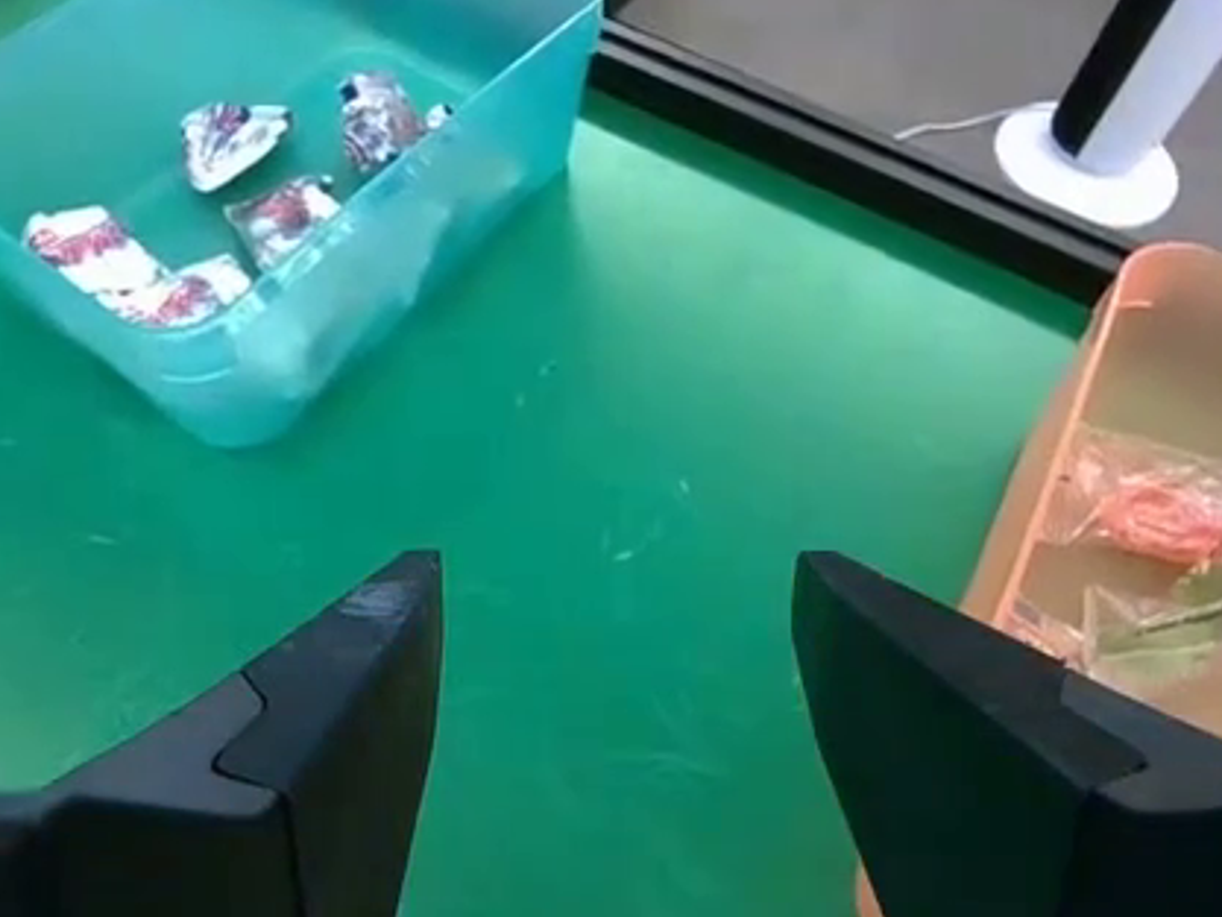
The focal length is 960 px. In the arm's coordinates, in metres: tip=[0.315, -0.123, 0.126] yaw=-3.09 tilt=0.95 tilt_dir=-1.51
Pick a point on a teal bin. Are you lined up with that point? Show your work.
Teal bin: at (279, 4)
Going straight down, the gripper lands at: (606, 849)
Offset right in the image: about -0.111 m
Offset up in the image: about 0.273 m
Image right, in the arm's axes = (cos(yaw), sin(yaw)) = (cos(-3.09), sin(-3.09)) = (-0.999, -0.052)
Image up, in the arm's axes = (-sin(yaw), cos(yaw)) = (0.052, -0.999)
Move = offset right * image right + offset up * image up = -0.111 * (-0.999, -0.052) + 0.273 * (0.052, -0.999) = (0.125, -0.267) m
Target = tip + move = (0.315, -0.123) + (0.125, -0.267) = (0.440, -0.390) m
Length of the move = sqrt(0.125^2 + (-0.267)^2) = 0.295 m
Lined up (within 0.02 m)? 0.295 >= 0.02, so no
